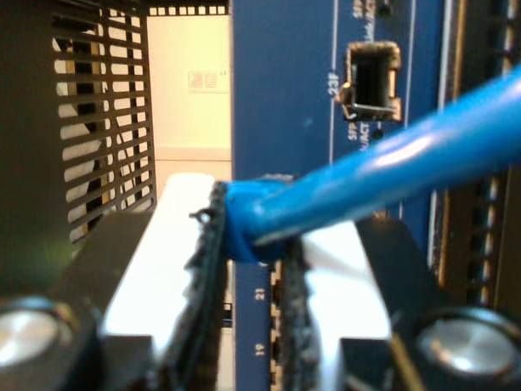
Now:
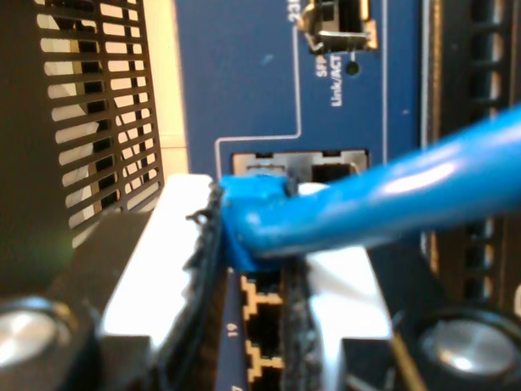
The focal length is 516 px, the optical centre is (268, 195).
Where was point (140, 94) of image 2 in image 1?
[138, 114]
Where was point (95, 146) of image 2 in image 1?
[96, 163]
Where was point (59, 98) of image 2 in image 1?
[67, 117]
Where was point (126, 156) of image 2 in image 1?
[123, 173]
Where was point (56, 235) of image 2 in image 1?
[57, 249]
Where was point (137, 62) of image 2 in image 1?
[137, 83]
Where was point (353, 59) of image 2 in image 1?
[379, 127]
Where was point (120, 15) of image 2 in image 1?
[124, 38]
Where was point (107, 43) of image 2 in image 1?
[113, 65]
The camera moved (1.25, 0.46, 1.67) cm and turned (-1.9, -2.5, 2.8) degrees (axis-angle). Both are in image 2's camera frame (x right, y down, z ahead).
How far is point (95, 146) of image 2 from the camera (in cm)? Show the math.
Same point in image 1: (96, 163)
Lens distortion: small
With the camera's turn undone = (96, 163) rotated by (1.9, 2.5, -2.8) degrees = (119, 154)
Disparity in x = 119 - 95 = 24 px
Pixels from centre = 119 - 268 = -149 px
Depth = (focal length * move right - pixels from centre * move ahead) / disparity = (516 * 1.25 - (-149) * 1.67) / 24 = (645 - (-248.83)) / 24 = 893.83 / 24 = 37.2 cm
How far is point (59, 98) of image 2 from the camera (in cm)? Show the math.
Same point in image 1: (67, 117)
Lens distortion: small
With the camera's turn undone = (67, 117) rotated by (1.9, 2.5, -2.8) degrees = (88, 110)
Disparity in x = 88 - 59 = 29 px
Pixels from centre = 88 - 268 = -180 px
Depth = (focal length * move right - pixels from centre * move ahead) / disparity = (516 * 1.25 - (-180) * 1.67) / 29 = (645 - (-300.6)) / 29 = 945.6 / 29 = 32.6 cm
